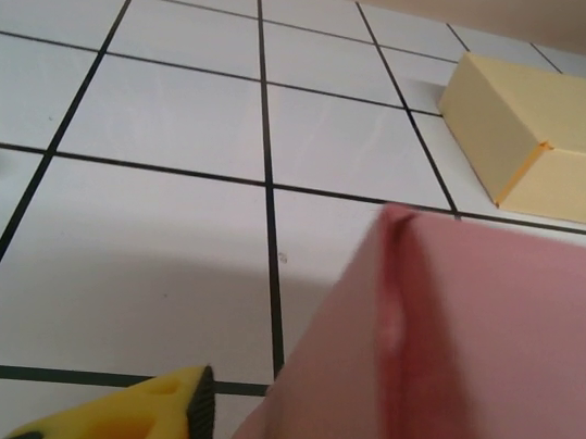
### With respect to the gripper, is the tan box at (x=530, y=127) located on the left or on the right?
A: left
B: right
B

### Along the gripper frame's vertical axis, how far is the tan box at (x=530, y=127) from where the gripper points?
A: 0.02 meters up
B: 0.02 meters down
A

### How much further along its pointing direction must the tool tip go to reach the level of the tan box at (x=530, y=127)?
A: 0.29 meters
B: 0.15 meters
B

